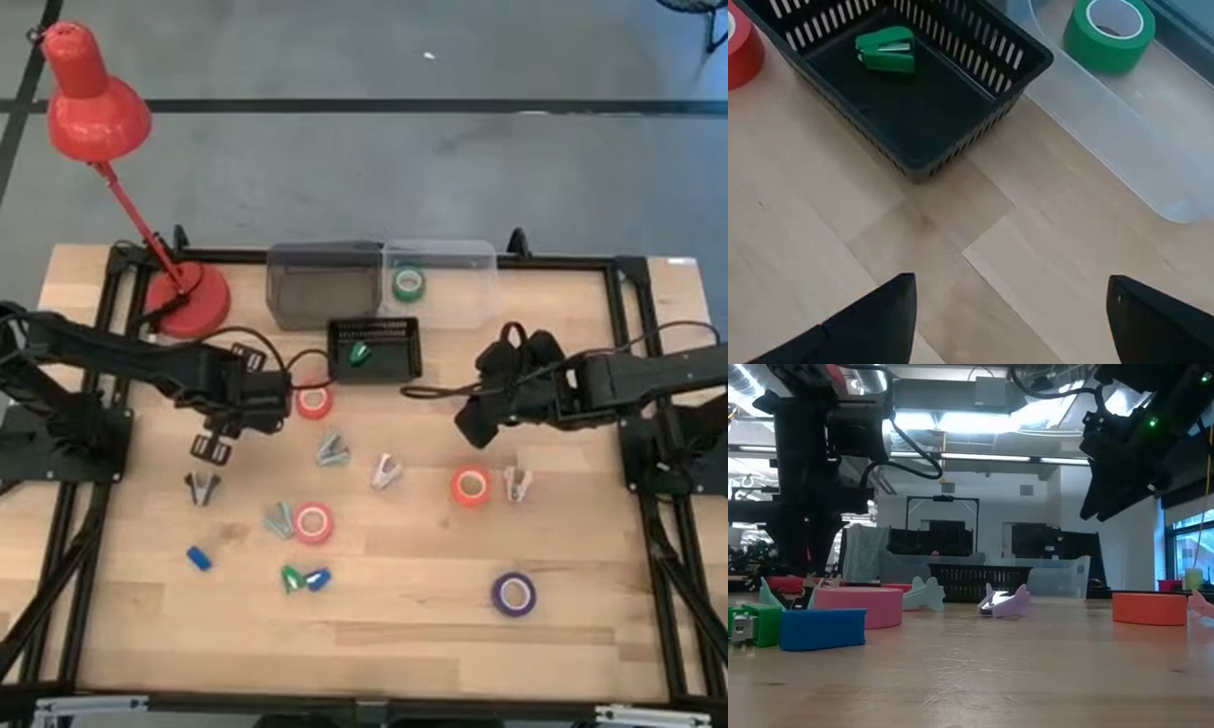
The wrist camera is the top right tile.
the green tape roll at (1111, 29) left-right offset from the gripper axis (millimeters; use signs: + is right): 89
left-right and up-down from the tool axis to the black basket at (953, 92) (millimeters; positive means right and up): -28, 41
shift to point the gripper at the green stapler at (885, 51) (millimeters; count right and up as positive): -73, 67
the green stapler at (885, 51) approach depth from the jaw tips (millimeters): 201
sensor-to-black basket at (953, 92) distance (millimeters): 285
